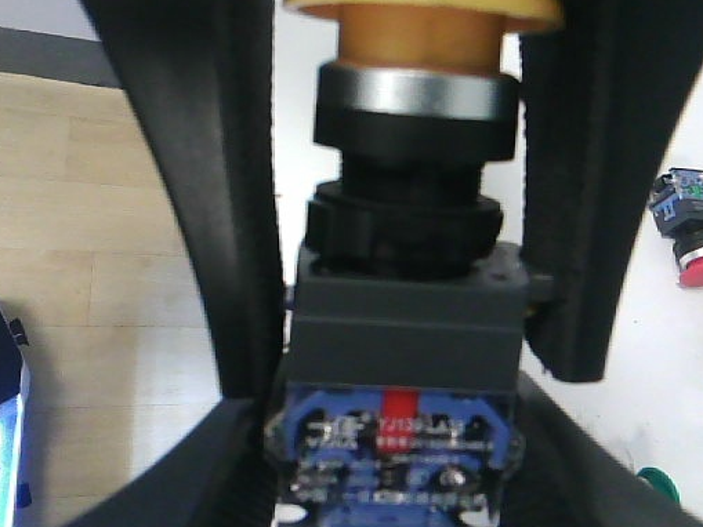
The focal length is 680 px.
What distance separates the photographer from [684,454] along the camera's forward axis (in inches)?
15.89

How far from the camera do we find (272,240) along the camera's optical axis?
95 mm

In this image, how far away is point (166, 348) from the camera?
108.3cm

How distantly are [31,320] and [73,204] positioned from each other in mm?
198

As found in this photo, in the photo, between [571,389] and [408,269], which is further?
[571,389]

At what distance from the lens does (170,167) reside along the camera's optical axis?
0.08m

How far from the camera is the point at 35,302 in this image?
41.56 inches

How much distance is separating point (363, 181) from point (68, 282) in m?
1.08

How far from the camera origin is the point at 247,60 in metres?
0.08

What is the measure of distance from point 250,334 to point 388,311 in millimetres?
18

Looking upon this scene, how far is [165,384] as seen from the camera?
1.06 meters

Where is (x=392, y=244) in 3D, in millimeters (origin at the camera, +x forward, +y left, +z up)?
(90, -5, 2)

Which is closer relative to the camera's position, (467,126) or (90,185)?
(467,126)

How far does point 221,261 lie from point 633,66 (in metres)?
0.06

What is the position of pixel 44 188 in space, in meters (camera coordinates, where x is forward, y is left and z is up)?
(1.120, 0.489, 0.121)

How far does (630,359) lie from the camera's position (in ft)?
1.37

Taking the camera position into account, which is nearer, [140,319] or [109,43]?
[109,43]

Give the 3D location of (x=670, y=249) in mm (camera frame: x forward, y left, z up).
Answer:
(459, -219, 10)

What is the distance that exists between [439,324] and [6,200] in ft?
3.77

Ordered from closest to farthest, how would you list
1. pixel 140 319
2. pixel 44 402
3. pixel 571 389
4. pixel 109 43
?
1. pixel 109 43
2. pixel 571 389
3. pixel 44 402
4. pixel 140 319

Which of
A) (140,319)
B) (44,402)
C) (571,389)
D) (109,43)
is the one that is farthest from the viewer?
(140,319)

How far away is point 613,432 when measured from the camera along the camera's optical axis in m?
0.40

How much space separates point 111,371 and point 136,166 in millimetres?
351
